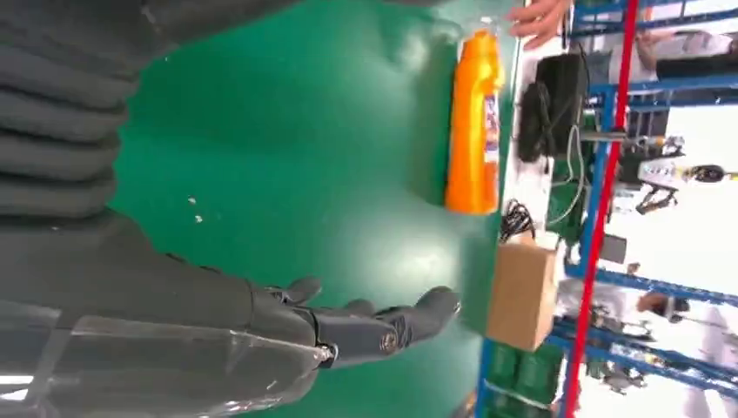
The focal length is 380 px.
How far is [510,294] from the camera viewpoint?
0.859m

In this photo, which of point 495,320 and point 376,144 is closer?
point 376,144

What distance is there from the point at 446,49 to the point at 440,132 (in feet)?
0.403

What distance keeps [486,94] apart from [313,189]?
1.060 ft

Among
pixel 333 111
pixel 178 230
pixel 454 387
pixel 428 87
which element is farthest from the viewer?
pixel 454 387

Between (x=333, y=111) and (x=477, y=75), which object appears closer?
(x=333, y=111)

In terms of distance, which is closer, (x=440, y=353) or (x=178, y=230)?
(x=178, y=230)

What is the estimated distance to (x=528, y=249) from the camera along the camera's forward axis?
85.8cm

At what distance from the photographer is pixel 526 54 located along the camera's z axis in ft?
2.945

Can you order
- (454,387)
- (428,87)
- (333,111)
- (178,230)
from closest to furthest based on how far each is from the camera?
(178,230) → (333,111) → (428,87) → (454,387)

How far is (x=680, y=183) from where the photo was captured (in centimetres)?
338.0

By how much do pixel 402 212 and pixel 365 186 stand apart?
9.8cm

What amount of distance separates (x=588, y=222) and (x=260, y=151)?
2.371m

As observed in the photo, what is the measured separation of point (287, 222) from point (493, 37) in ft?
1.410

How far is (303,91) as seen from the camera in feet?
1.137

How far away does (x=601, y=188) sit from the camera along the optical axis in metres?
2.187

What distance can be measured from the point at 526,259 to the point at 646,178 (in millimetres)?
3451

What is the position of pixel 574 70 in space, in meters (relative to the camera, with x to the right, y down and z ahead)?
(0.517, -0.353, 0.935)

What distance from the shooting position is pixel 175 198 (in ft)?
0.870

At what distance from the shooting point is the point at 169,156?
25.8 centimetres

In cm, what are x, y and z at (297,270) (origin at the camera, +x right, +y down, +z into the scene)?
(-7.1, 5.8, 37.5)

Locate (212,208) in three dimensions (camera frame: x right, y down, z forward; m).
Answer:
(-0.121, -0.002, 0.290)

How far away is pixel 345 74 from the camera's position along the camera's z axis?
1.278 feet
